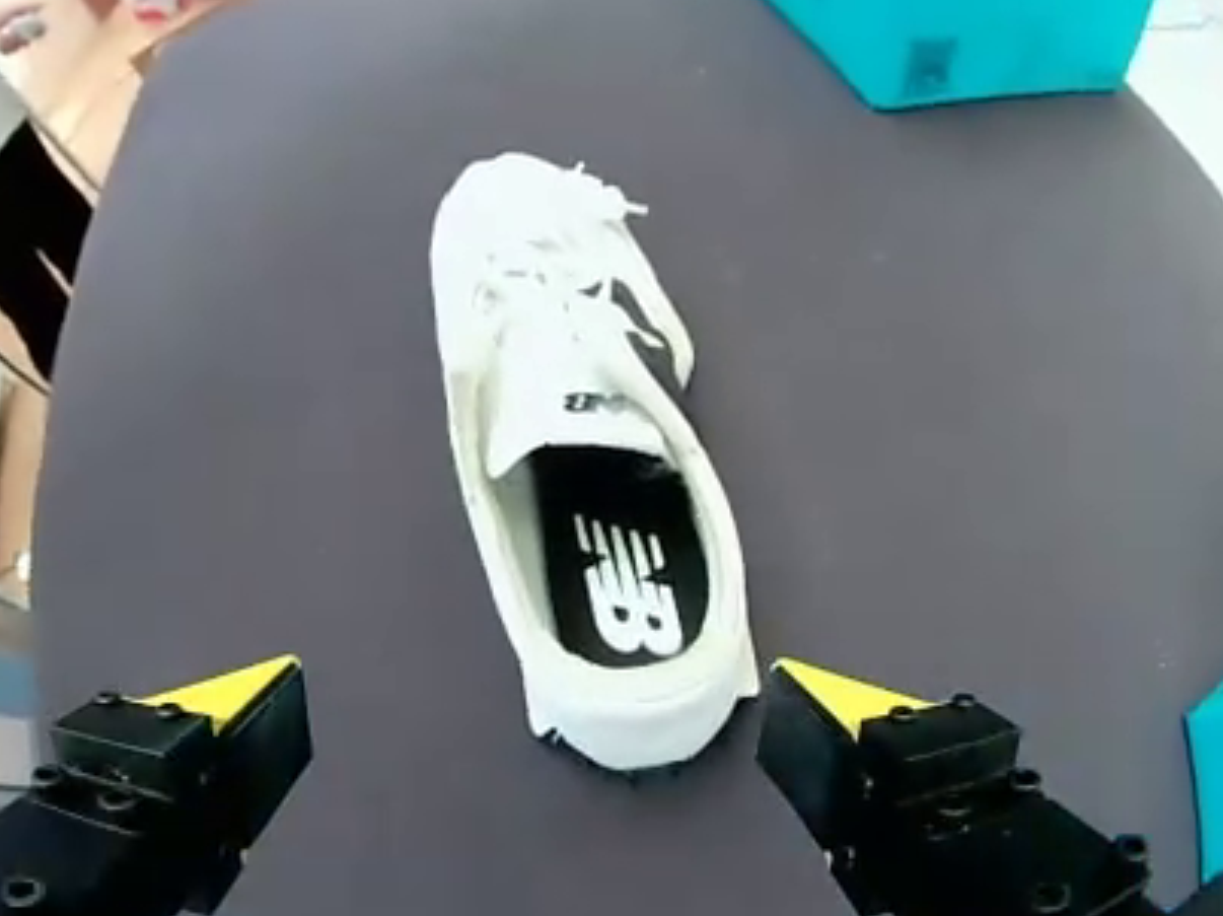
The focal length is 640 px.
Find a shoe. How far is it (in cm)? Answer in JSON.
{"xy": [552, 427], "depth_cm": 18.7}
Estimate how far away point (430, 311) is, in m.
0.34
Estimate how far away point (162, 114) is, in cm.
53.8
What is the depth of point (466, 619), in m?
0.27
